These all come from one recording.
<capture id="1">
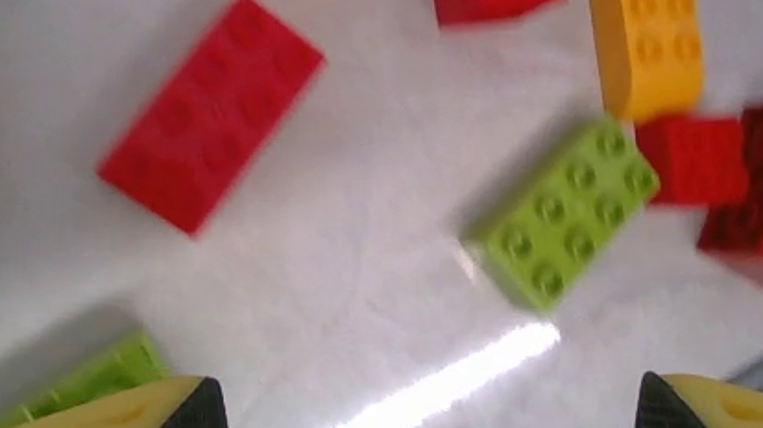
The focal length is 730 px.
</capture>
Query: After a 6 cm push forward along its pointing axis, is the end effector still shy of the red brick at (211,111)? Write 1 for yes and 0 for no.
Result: 1
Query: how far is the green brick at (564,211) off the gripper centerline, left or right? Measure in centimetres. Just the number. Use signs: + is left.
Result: -4.4
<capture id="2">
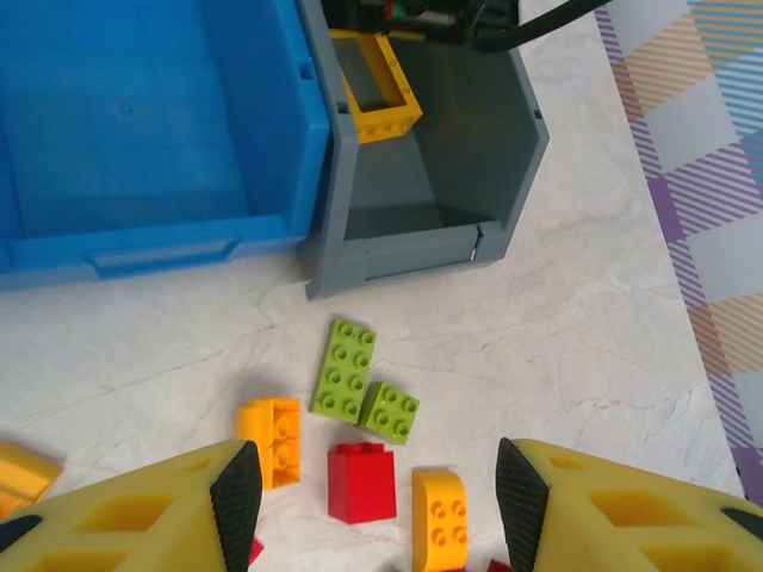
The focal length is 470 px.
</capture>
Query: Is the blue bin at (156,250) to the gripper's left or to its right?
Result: left
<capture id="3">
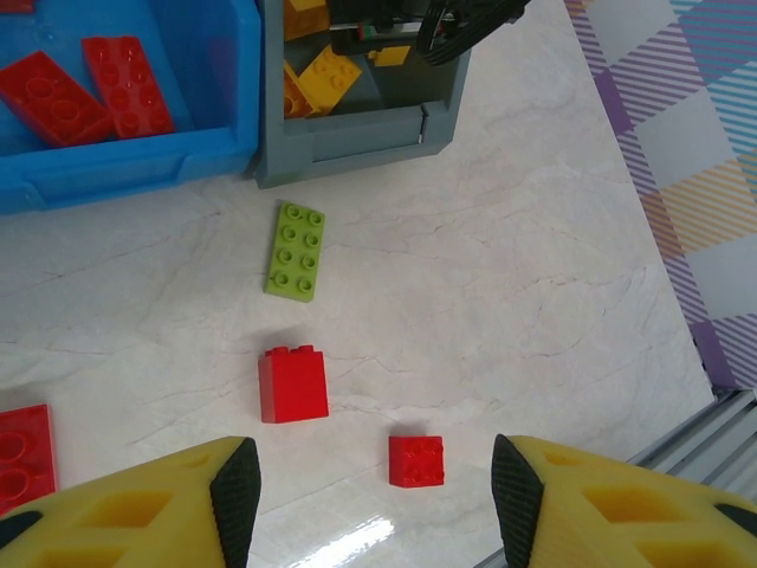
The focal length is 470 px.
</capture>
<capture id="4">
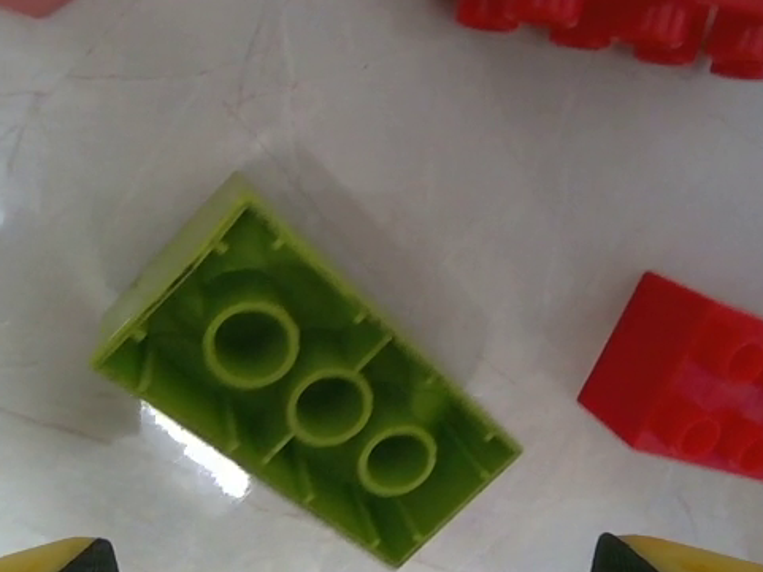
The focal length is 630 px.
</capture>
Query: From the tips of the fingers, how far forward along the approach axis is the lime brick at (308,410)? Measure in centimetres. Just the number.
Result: 1.6
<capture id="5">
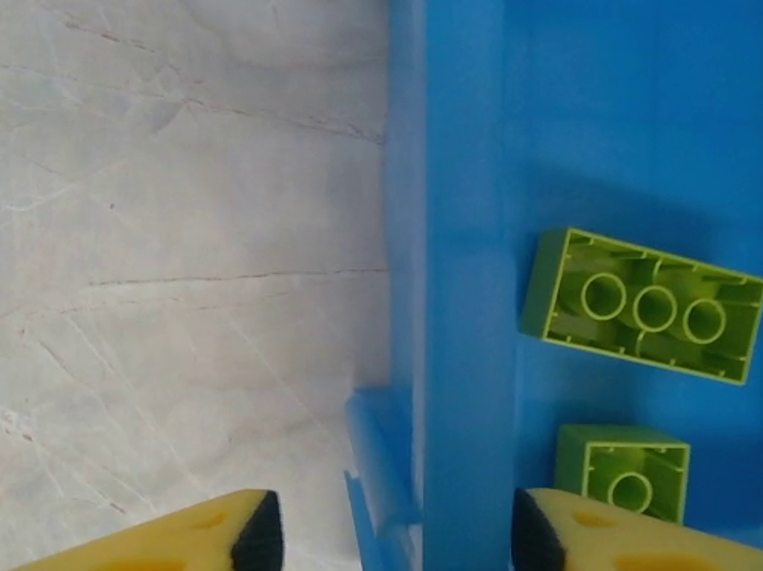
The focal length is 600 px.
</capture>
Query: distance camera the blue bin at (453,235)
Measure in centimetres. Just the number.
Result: 7.5
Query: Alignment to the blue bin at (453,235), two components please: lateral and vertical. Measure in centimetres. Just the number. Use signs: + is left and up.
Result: (-0.7, +4.6)
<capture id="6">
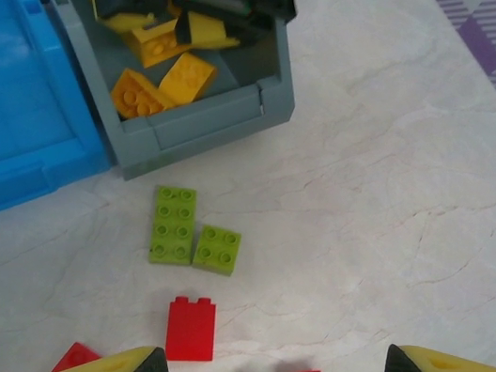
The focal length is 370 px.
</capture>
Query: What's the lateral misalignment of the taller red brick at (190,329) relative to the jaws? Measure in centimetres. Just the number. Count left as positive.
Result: +5.7
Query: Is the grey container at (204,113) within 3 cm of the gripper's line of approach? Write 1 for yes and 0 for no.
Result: 0
